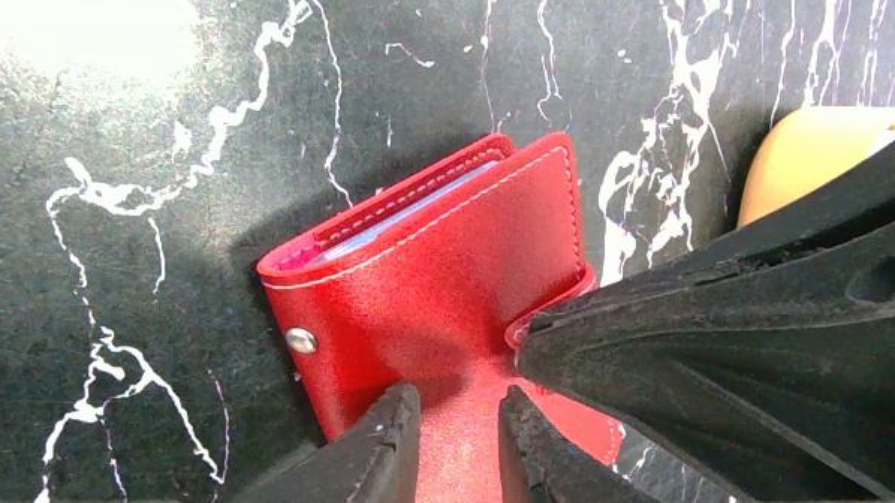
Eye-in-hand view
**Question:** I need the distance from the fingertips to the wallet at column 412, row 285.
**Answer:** about 29mm

